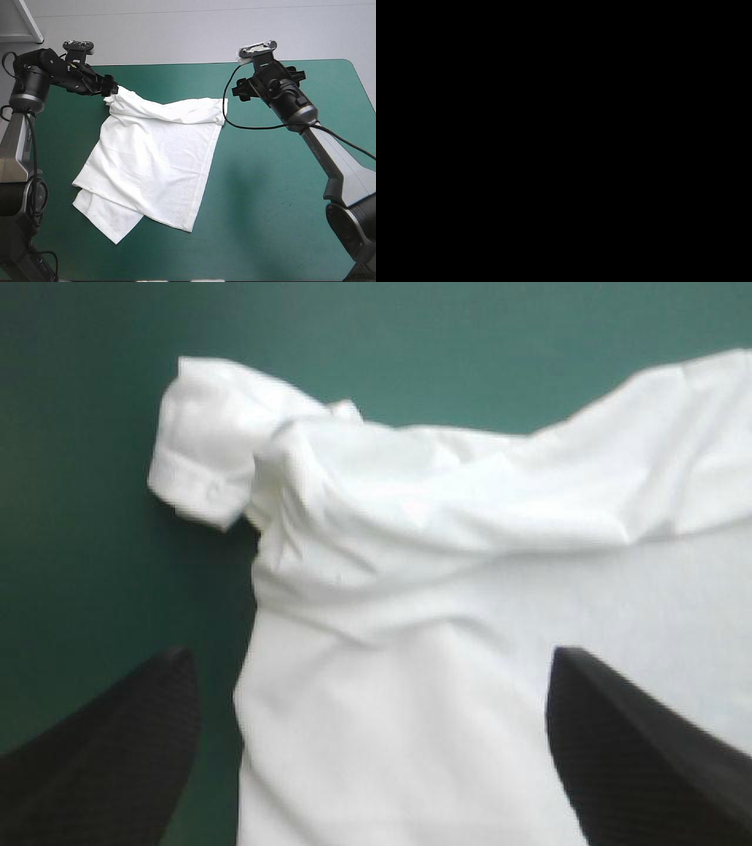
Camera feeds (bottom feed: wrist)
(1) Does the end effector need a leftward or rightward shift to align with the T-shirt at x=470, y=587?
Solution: The answer is right.
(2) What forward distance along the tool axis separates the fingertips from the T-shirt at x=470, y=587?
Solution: About 18.5 centimetres, forward only.
